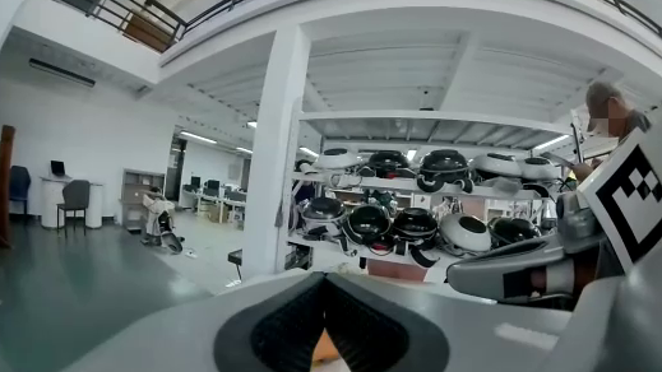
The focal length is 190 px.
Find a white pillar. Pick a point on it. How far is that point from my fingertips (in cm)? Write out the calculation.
Where the fingertips would meet: pixel (332, 268), depth ≈ 11.0 cm
White pillar: pixel (273, 149), depth ≈ 124.2 cm
Forward = object depth - fingertip depth = 124.2 - 11.0 = 113.2 cm
Right of the fingertips ≈ -31.3 cm
Down from the fingertips ≈ -25.5 cm
Total distance = √(forward² + right² + down²) = √(113.2² + (-31.3)² + (-25.5)²) = 120.2 cm
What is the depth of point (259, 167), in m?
1.269
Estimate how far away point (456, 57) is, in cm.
153.6
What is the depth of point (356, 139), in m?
1.741
